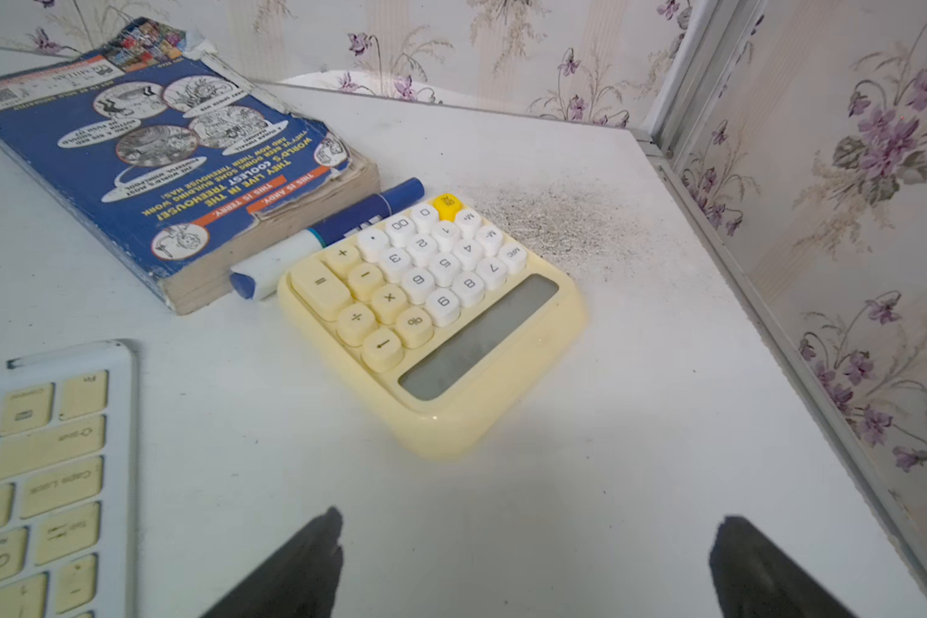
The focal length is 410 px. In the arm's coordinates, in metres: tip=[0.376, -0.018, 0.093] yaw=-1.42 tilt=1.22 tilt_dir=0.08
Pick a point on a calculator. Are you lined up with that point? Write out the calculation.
Calculator: at (437, 313)
Going straight down, the gripper lands at: (475, 606)
Offset right in the image ≈ -0.033 m
Offset up in the image ≈ 0.111 m
Image right, in the arm's axes = (cos(yaw), sin(yaw)) = (cos(-1.42), sin(-1.42)) = (0.150, -0.989)
Image up, in the arm's axes = (-sin(yaw), cos(yaw)) = (0.989, 0.150)
Move = offset right · image right + offset up · image up = -0.033 · (0.150, -0.989) + 0.111 · (0.989, 0.150) = (0.105, 0.049) m
Goal = tip + move = (0.376, -0.018) + (0.105, 0.049) = (0.481, 0.031) m
Distance to move = √(0.105² + 0.049²) = 0.116 m
Lined up (within 0.02 m)? 0.116 ≥ 0.02, so no
